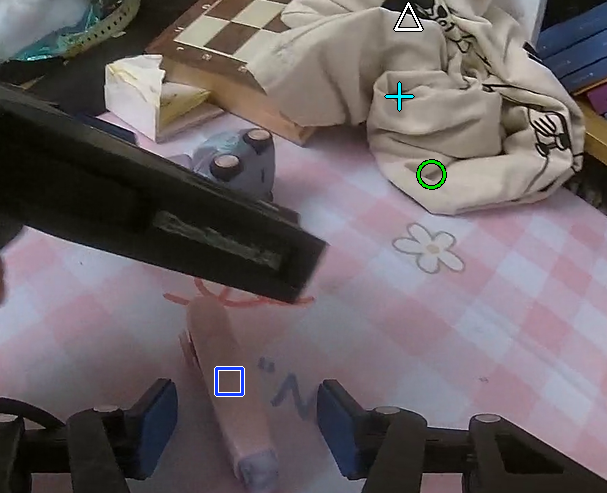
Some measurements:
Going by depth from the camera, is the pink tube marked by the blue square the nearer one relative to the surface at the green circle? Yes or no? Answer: yes
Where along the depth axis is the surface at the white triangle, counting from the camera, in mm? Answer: about 245 mm
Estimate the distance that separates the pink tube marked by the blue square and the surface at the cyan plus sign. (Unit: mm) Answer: about 201 mm
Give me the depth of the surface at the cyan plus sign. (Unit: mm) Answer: about 267 mm
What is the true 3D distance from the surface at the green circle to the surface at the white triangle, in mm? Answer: about 99 mm
